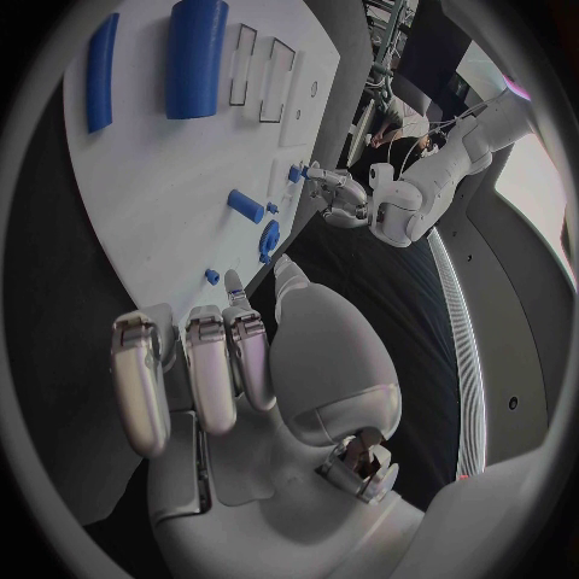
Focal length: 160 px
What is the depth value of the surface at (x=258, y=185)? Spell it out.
Twenty-one centimetres.
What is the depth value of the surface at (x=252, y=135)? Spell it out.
Fourteen centimetres.
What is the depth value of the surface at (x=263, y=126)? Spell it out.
Fifteen centimetres.
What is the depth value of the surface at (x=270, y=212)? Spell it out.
Twenty-nine centimetres.
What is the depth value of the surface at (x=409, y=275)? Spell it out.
One hundred forty-three centimetres.
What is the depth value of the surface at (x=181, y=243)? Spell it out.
Twelve centimetres.
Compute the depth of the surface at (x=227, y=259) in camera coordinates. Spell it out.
Twenty-one centimetres.
